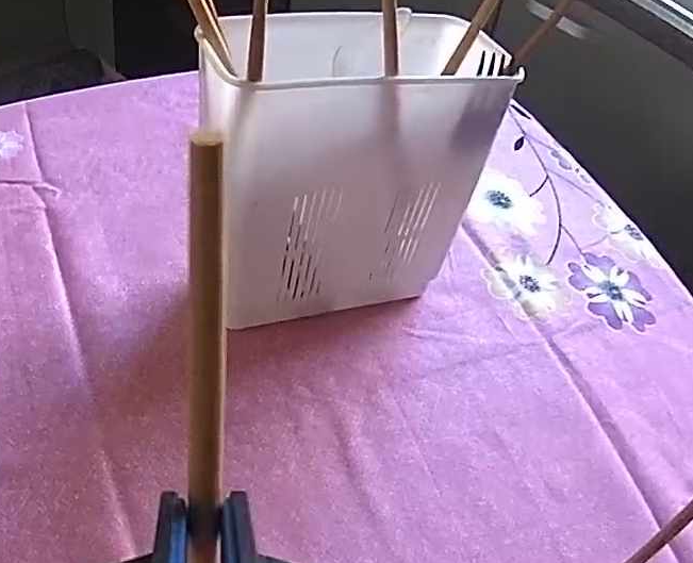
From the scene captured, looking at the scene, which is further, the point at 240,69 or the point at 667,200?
the point at 667,200

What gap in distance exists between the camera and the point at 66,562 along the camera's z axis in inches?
9.80

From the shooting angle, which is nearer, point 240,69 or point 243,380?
point 240,69

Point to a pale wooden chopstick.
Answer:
(204,336)

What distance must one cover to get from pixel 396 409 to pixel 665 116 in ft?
2.139

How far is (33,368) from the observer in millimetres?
312

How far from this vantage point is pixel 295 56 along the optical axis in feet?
0.985

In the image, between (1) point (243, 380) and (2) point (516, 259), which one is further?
(2) point (516, 259)

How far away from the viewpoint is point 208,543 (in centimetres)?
11.9

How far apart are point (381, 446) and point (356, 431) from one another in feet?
0.050

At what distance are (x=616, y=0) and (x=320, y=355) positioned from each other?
0.668 m

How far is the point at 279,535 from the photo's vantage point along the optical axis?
283 mm

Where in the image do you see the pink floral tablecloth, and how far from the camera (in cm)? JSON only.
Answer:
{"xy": [16, 336], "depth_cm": 32.3}

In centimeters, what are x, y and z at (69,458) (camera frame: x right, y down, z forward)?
(-13.0, 8.4, 28.3)

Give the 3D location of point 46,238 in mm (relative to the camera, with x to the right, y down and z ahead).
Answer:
(-184, -29, 376)

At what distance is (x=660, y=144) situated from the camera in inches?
31.27

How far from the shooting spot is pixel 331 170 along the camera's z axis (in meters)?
0.288

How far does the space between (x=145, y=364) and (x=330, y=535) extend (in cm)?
13.1

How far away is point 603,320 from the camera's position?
426mm

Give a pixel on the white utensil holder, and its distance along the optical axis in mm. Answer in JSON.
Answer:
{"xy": [346, 209], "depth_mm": 312}
